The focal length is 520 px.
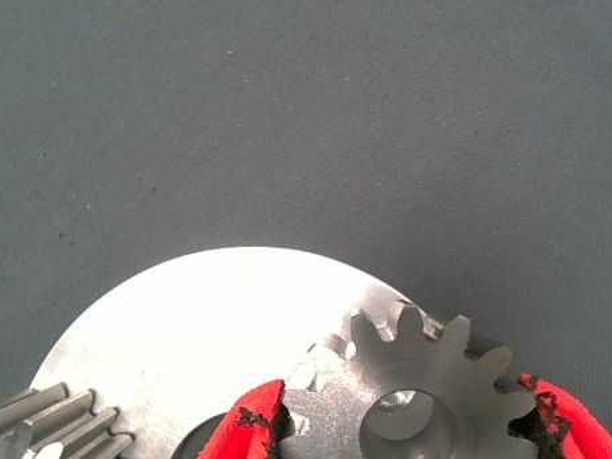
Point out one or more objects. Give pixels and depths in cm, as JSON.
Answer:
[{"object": "disc", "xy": [208, 326], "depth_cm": 13.8}, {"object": "small gear", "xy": [407, 443], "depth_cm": 8.7}]

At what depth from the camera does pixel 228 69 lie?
147mm

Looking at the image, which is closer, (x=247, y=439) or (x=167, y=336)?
(x=247, y=439)

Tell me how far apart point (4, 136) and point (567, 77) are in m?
0.157

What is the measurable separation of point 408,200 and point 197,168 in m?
0.059

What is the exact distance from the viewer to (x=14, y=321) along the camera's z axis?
6.04 inches

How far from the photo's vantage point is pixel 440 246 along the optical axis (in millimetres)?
139

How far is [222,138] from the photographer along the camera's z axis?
0.147m

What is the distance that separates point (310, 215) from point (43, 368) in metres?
0.083

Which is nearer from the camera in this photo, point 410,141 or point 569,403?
point 569,403

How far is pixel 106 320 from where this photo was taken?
14.2cm

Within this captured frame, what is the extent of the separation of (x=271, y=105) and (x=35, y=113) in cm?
6.7

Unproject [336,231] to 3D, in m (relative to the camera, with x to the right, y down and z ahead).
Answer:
(0.009, 0.001, 0.143)

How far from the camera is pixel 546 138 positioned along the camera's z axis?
13.6 centimetres

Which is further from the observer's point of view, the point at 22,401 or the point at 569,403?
the point at 22,401

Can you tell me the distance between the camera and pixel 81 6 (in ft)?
0.498

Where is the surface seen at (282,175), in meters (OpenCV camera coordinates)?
(-0.006, -0.015, 0.145)

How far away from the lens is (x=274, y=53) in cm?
14.5
